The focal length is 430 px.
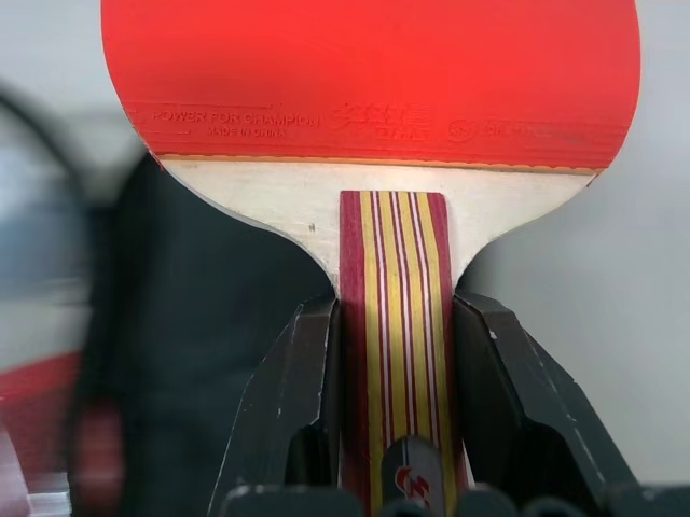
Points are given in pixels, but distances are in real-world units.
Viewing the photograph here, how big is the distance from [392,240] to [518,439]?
4.8cm

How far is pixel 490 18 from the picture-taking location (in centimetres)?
10.6

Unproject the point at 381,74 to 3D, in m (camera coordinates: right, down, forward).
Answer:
(0.010, -0.046, 0.105)

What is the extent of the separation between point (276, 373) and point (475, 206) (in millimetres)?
67

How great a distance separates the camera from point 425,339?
86mm

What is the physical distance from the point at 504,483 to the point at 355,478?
0.027 metres

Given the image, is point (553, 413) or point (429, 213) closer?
point (553, 413)

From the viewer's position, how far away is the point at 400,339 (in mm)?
85

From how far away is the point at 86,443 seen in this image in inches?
6.85

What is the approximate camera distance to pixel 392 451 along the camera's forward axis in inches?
3.11

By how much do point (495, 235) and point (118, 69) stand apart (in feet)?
0.327

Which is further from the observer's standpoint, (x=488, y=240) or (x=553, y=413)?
(x=488, y=240)

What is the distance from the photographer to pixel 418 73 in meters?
0.106

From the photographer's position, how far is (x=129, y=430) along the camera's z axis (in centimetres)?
17.6

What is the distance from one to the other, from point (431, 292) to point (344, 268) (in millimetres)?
19

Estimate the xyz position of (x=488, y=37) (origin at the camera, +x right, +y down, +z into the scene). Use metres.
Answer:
(0.038, -0.056, 0.107)

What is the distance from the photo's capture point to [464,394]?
0.081m

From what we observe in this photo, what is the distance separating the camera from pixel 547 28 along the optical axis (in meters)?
0.107

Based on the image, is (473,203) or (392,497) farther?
(473,203)

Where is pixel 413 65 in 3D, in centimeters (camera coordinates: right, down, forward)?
(1.8, -4.8, 10.6)

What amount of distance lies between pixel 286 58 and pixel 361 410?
0.083 metres
